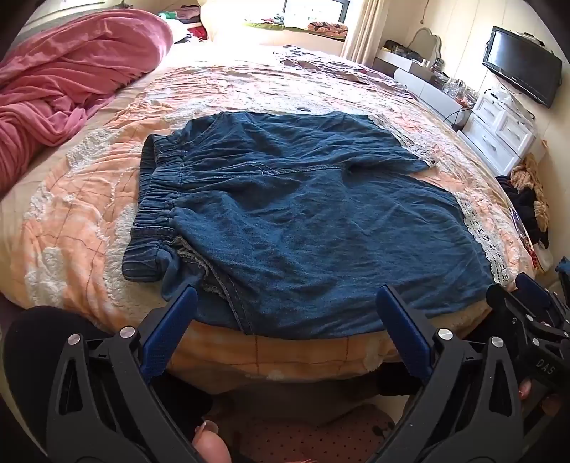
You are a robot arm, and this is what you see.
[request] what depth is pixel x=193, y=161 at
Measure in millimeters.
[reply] roughly 236 millimeters
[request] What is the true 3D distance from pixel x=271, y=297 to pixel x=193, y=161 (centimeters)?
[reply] roughly 18.2 centimeters
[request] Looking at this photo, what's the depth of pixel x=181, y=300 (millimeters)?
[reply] roughly 87 millimeters
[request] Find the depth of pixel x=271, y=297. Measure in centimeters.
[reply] roughly 15.0 centimeters
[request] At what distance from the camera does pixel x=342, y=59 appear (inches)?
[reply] roughly 50.1 inches
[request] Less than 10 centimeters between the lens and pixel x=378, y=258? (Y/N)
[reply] N
